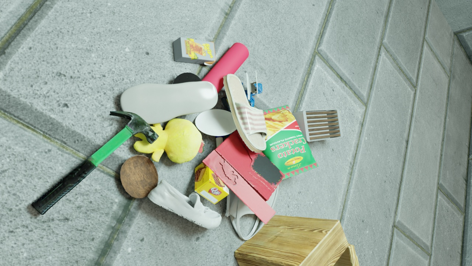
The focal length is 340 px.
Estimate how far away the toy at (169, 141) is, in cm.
95.2
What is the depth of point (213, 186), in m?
0.976
